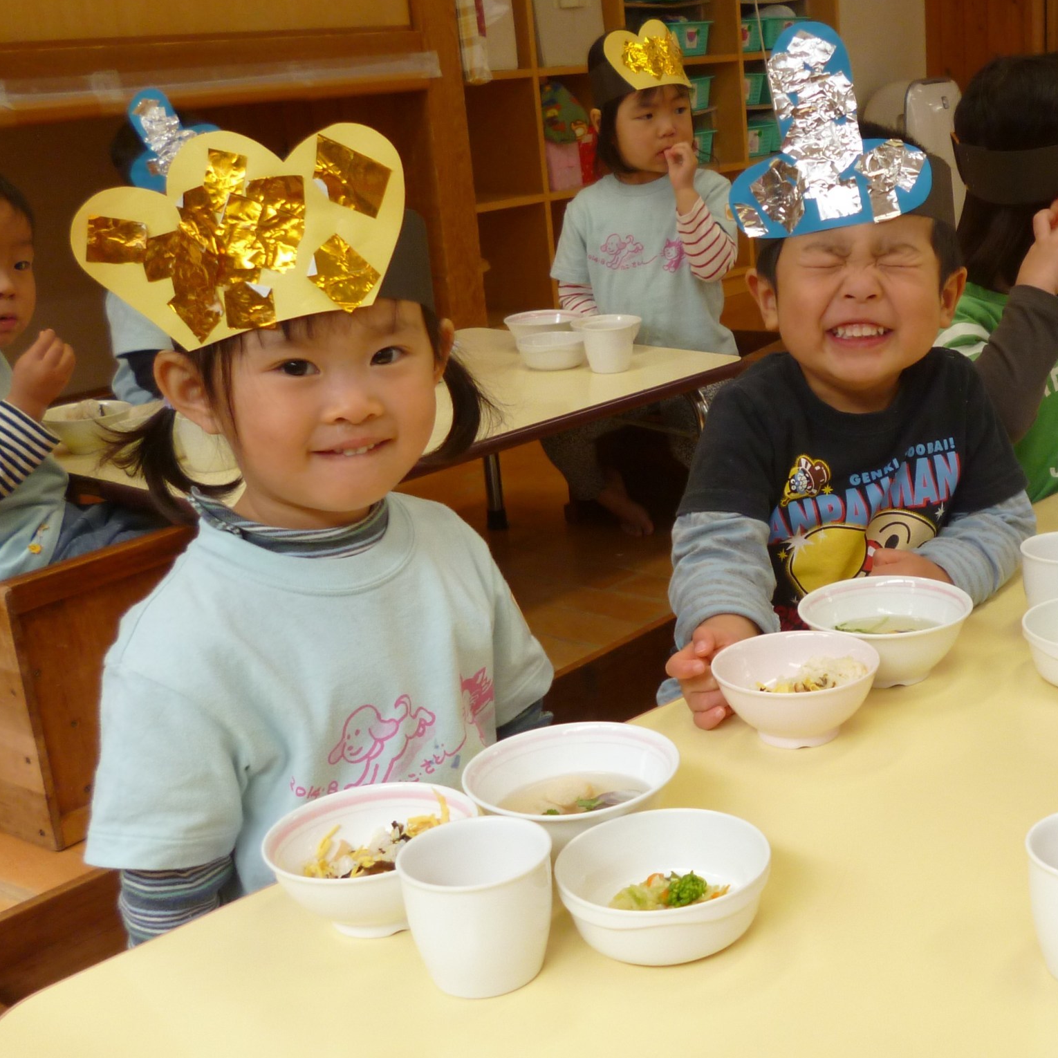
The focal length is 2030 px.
the blue heart paper crown near (828,152), width
No need to be exact.
=> 13 centimeters
Depth-wise, the white plastic cup near (479,903) or the black headband near (1032,170): which comes first?
=> the white plastic cup
Can the hand, opened 5 centimeters, get around the white plastic cup near (479,903)? Reply YES or NO.
=> NO
Longest side of the bowl of soup near (570,774) — how long? No need to be exact.
=> 11 centimeters
What's the biggest dimension of the paper crown headband near (248,234)? No need to be exact.
=> 17 centimeters
Tell me the width of the white plastic bowl near (354,828) in the real world. No need to be exact.
=> 9 centimeters
